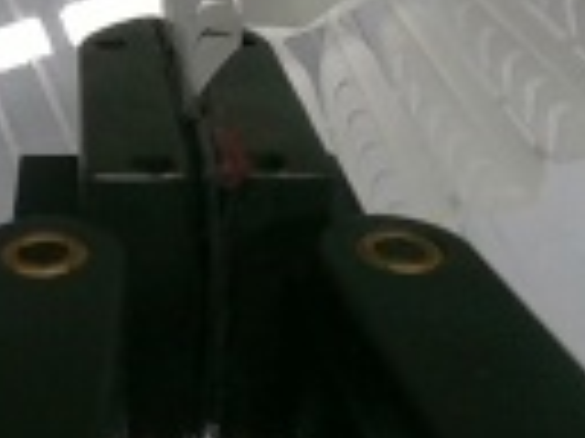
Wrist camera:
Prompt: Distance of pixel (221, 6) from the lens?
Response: around 0.122 m

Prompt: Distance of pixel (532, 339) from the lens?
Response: around 0.075 m

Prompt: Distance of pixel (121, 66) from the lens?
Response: around 0.110 m

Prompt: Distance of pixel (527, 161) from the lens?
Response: around 0.144 m

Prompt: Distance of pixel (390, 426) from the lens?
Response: around 0.071 m

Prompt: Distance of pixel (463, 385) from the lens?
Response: around 0.069 m

